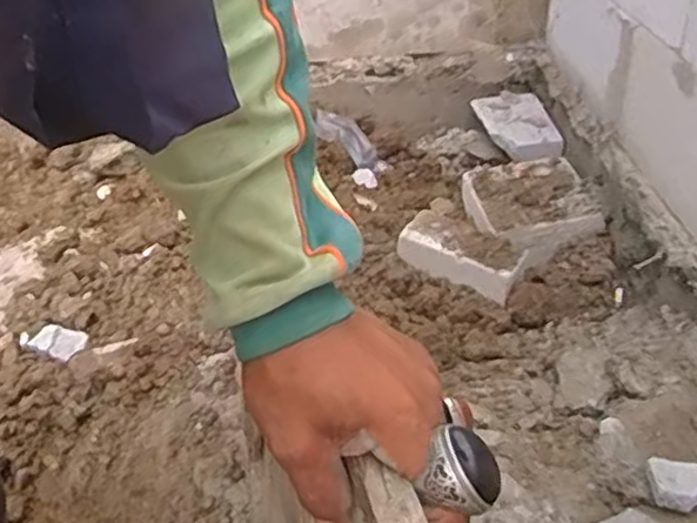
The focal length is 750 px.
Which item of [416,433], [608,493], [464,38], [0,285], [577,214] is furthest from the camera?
[464,38]

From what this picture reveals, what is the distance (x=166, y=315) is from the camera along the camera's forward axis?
3.563 feet

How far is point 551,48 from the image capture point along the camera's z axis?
1563 millimetres

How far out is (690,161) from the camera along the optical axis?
1.026 metres

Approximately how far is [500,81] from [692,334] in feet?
2.623

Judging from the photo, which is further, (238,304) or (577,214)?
(577,214)

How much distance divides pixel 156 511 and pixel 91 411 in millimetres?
179

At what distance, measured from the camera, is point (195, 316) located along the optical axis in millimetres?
1090

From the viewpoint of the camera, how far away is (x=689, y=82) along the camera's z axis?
1015 mm

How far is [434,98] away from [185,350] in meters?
0.889

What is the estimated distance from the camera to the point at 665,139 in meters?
1.098

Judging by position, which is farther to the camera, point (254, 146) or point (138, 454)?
point (138, 454)

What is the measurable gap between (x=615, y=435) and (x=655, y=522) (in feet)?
0.413

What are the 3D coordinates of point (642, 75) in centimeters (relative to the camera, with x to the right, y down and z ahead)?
(44.3, -28.1, 115.9)

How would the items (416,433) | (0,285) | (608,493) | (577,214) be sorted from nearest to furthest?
(416,433), (608,493), (0,285), (577,214)

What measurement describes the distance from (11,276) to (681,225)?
1.012 m

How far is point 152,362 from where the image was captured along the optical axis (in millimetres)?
1015

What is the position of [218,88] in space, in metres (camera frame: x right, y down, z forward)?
(-0.044, -0.058, 0.249)

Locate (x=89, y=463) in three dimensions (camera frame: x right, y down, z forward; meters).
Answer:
(-0.331, 0.259, 0.953)

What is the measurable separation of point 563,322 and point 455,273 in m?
0.193

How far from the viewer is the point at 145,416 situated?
96.1cm

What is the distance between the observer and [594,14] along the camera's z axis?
132.6 centimetres

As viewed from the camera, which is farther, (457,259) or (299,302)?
(457,259)
